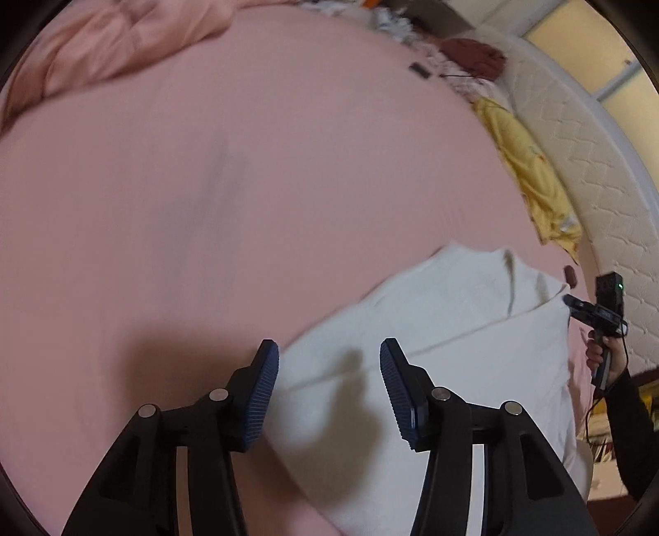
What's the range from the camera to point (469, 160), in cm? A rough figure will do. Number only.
40
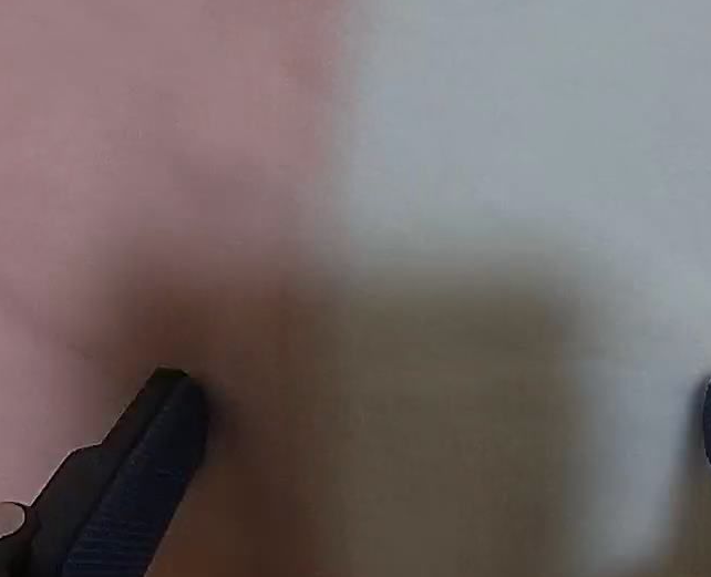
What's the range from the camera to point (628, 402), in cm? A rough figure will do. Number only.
10
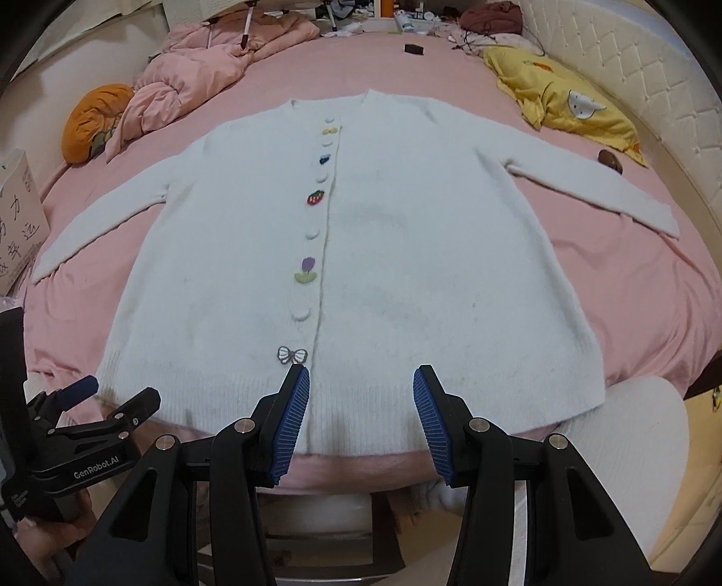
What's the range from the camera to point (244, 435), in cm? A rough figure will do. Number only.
7
